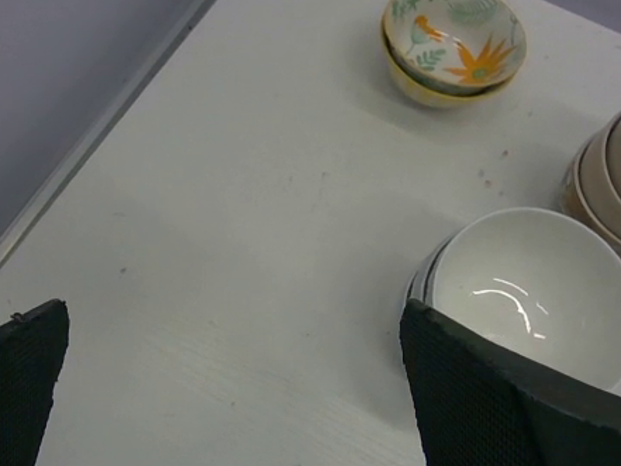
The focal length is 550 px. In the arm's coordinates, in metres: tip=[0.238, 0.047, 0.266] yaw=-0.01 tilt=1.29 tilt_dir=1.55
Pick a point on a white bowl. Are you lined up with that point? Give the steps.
White bowl: at (525, 276)
Spot straight below the gripper: (222, 445)
Offset right in the image ≈ 0.206 m
Offset up in the image ≈ 0.104 m
Image right, in the arm's axes = (cos(yaw), sin(yaw)) = (cos(-0.01), sin(-0.01)) = (1.000, -0.010)
Image up, in the arm's axes = (-sin(yaw), cos(yaw)) = (0.010, 1.000)
Move = offset right × image right + offset up × image up = 0.206 × (1.000, -0.010) + 0.104 × (0.010, 1.000) = (0.207, 0.102) m
New position = tip + move = (0.238, 0.047) + (0.207, 0.102) = (0.445, 0.149) m
Length of the move = √(0.207² + 0.102²) = 0.231 m
Lined up (within 0.02 m)? 0.231 ≥ 0.02, so no
